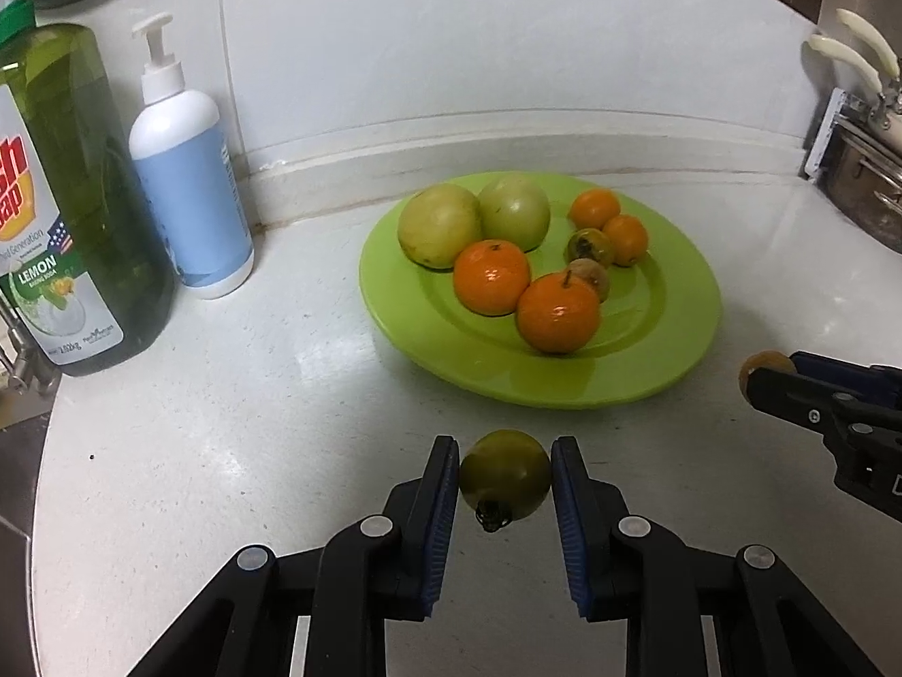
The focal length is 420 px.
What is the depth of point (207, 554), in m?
0.130
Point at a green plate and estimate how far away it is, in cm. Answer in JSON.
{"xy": [672, 316], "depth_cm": 23.2}
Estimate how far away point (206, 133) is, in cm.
16.6
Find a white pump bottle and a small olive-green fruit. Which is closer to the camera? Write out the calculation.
White pump bottle: at (189, 180), depth ≈ 17.1 cm
Small olive-green fruit: at (506, 483), depth ≈ 11.0 cm
Comparison: 11.0 < 17.1
Closer to the camera: small olive-green fruit
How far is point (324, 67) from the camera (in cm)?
23.4
